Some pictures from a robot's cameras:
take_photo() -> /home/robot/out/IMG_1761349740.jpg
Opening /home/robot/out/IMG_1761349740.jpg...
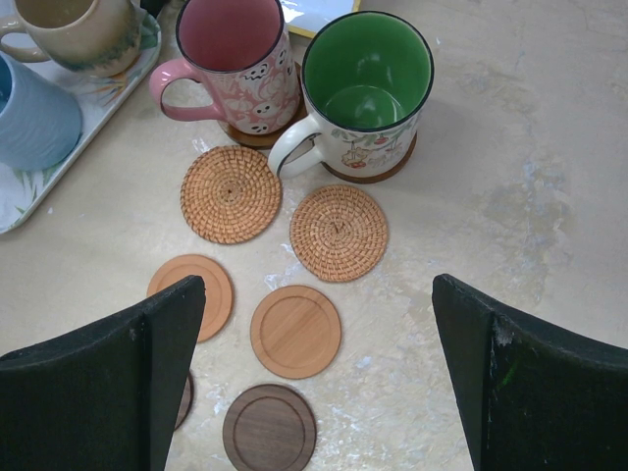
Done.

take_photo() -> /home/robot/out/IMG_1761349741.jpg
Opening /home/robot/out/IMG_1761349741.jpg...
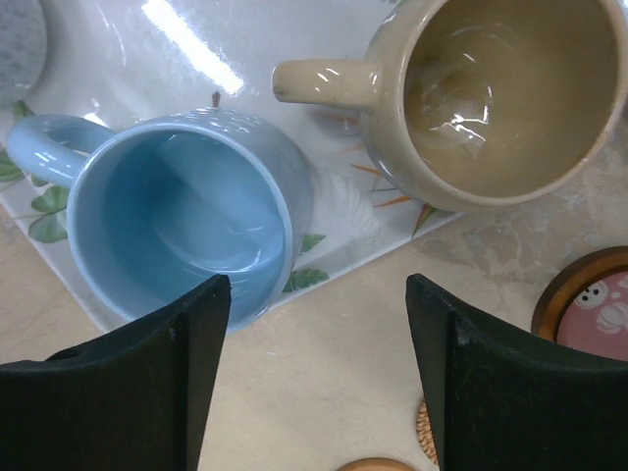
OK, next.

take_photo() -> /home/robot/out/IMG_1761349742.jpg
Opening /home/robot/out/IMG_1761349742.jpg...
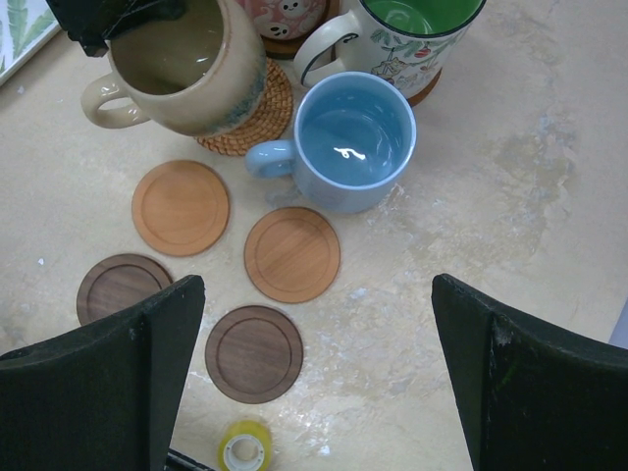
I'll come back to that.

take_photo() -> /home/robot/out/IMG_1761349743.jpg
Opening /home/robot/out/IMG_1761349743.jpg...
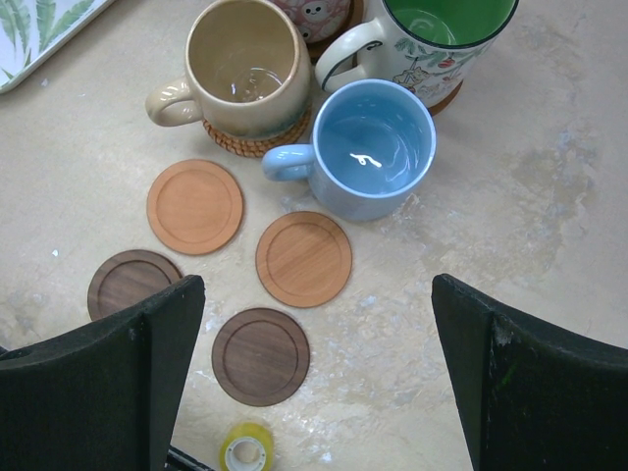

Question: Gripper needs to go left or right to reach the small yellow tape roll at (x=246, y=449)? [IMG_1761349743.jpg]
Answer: left

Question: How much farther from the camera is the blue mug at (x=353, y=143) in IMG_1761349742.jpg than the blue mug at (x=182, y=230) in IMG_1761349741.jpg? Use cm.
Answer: 13.7 centimeters

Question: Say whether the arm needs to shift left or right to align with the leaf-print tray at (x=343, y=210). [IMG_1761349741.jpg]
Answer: right

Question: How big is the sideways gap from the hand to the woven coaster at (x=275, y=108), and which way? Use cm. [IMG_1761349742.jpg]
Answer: left 4.2 centimeters

